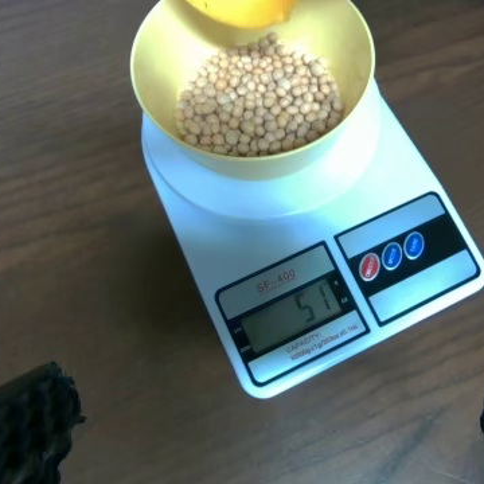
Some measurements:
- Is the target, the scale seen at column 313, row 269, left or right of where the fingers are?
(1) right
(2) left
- 1
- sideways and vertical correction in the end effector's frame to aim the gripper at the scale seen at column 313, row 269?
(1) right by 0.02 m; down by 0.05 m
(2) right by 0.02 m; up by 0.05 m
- 1
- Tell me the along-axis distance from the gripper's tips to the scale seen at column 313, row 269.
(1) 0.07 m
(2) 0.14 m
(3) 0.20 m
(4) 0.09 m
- 2
